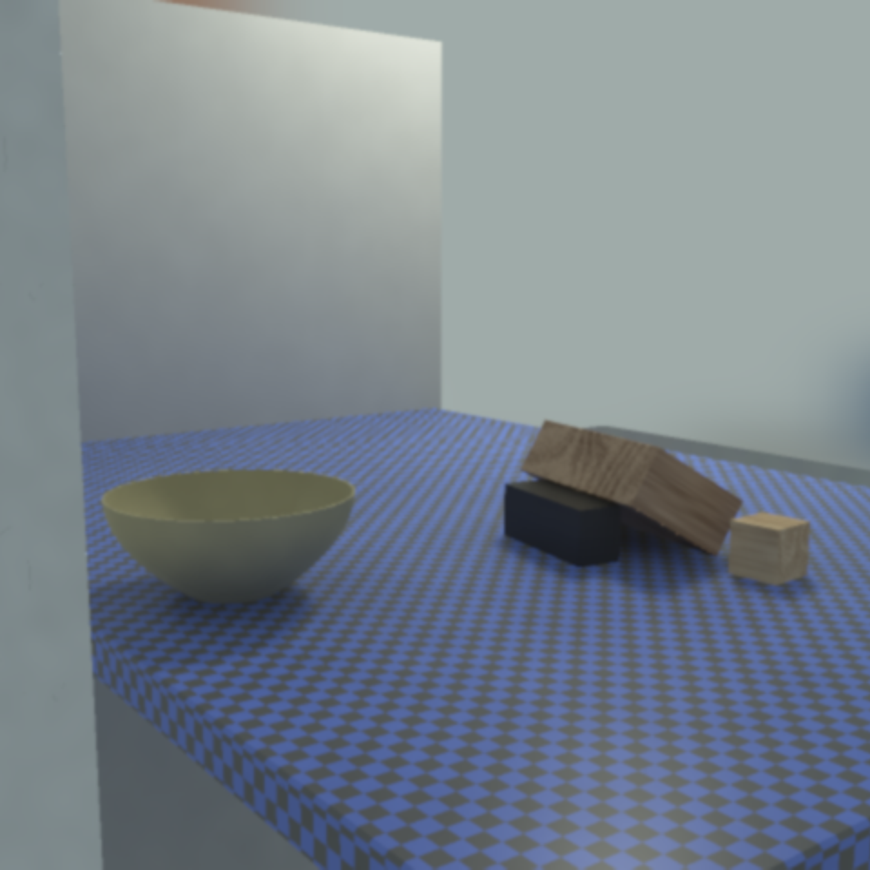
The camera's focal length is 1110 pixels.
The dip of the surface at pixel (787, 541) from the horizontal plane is 90°.
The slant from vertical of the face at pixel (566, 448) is 30°.
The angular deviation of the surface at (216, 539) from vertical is 16°.
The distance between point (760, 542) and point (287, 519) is 12.1 inches.
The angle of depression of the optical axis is 9°.
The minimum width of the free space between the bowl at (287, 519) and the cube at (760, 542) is 9.8 inches.
